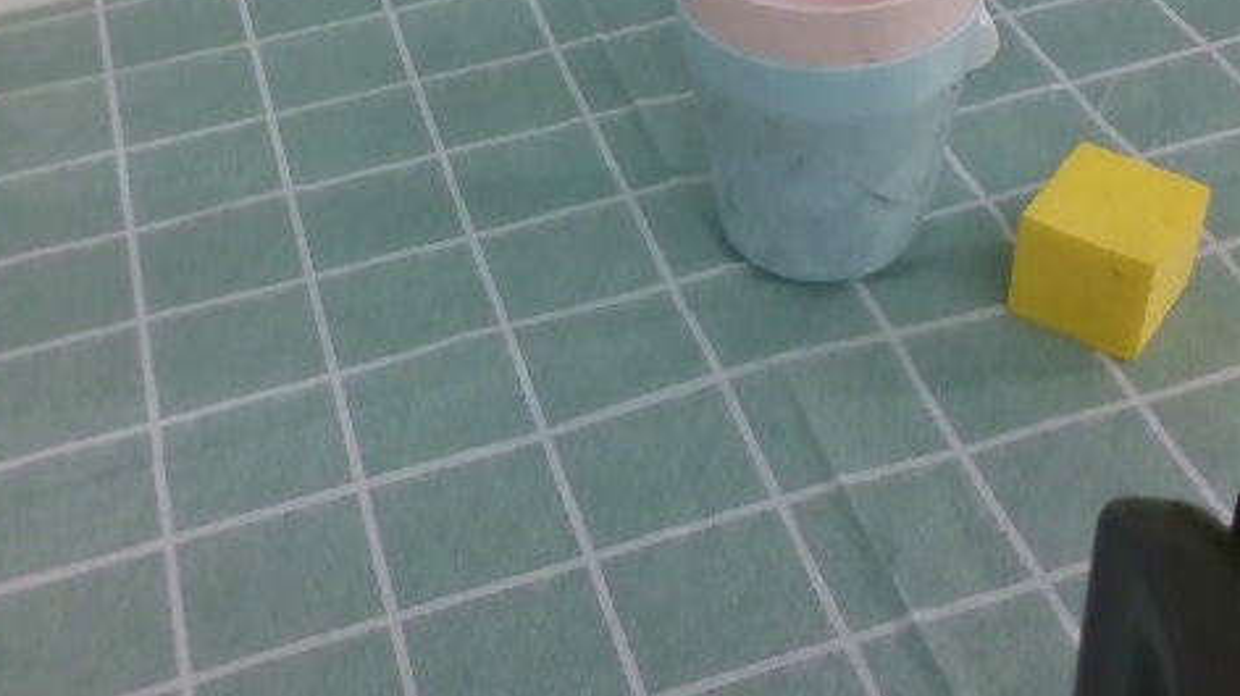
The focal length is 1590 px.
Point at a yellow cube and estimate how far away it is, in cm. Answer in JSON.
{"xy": [1112, 232], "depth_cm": 40.4}
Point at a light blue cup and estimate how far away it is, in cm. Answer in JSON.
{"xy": [826, 158], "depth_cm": 40.7}
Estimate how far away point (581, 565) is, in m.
0.38
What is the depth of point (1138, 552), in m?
0.10
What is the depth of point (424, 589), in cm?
38.1
